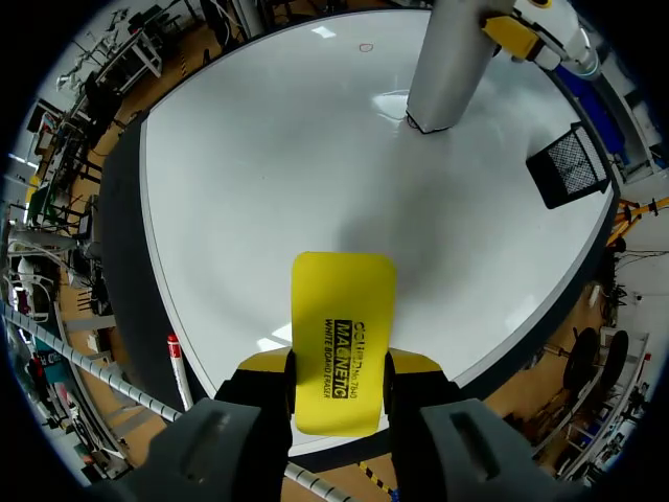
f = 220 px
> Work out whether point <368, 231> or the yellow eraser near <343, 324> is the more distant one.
Point <368, 231> is more distant.
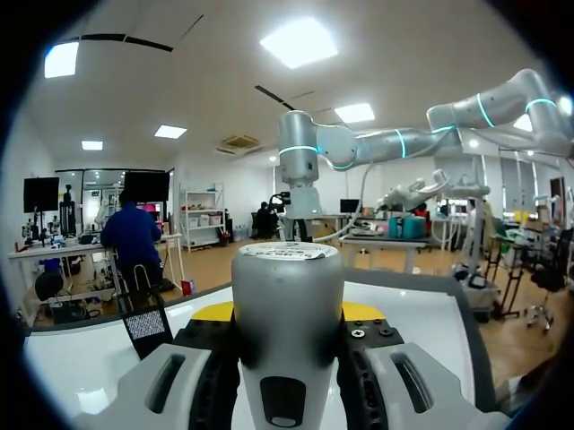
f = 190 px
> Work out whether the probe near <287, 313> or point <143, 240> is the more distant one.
Point <143, 240> is more distant.
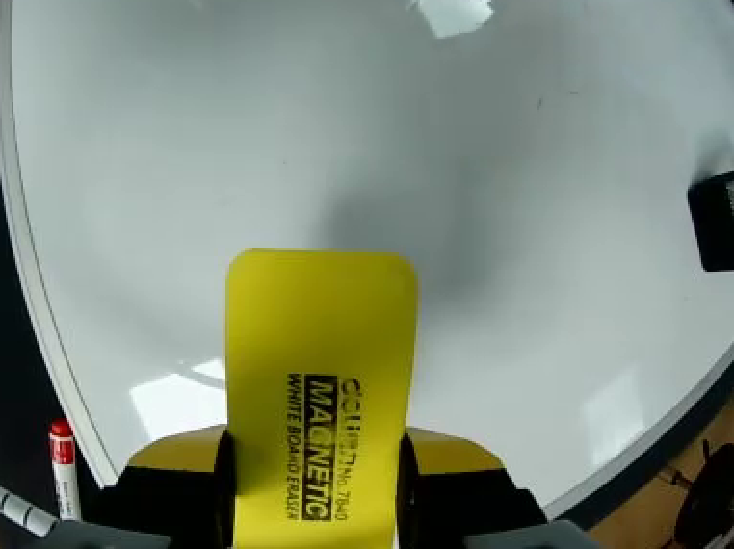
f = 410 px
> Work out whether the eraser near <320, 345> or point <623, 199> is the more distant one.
Point <623, 199> is more distant.
